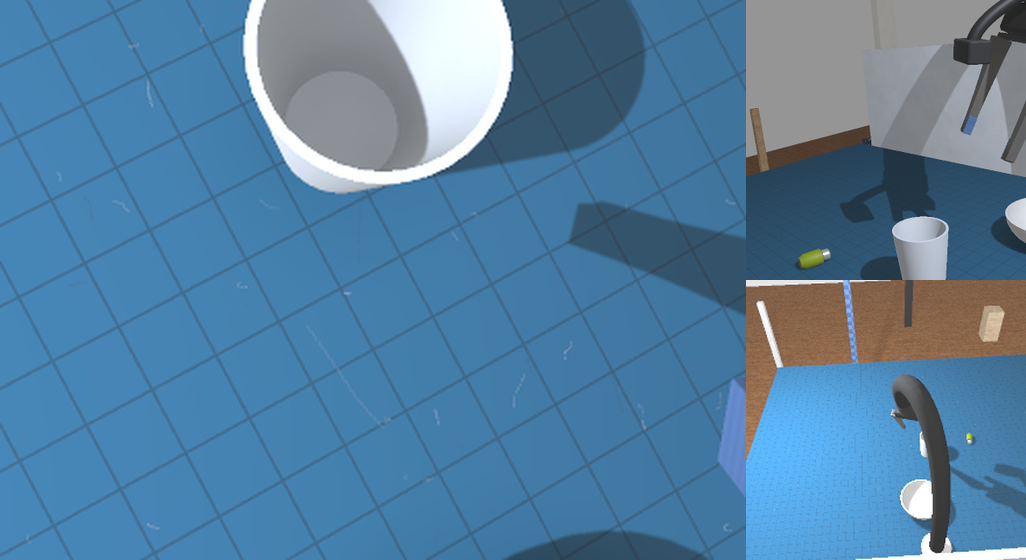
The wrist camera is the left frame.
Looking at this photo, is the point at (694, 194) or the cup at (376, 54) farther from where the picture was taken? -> The point at (694, 194).
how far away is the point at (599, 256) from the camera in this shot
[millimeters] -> ~302 mm.
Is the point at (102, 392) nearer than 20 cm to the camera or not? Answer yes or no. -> No.
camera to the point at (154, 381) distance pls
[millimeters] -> ~277 mm.
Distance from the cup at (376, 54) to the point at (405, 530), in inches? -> ~6.7 in.
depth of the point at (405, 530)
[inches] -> ~11.4 in.
